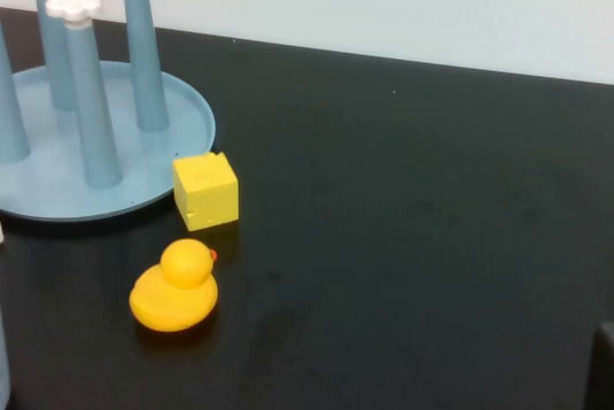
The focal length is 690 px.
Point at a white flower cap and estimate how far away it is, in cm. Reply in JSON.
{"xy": [75, 5], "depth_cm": 34.2}
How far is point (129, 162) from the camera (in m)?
0.42
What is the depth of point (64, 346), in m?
0.32
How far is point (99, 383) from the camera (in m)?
0.31
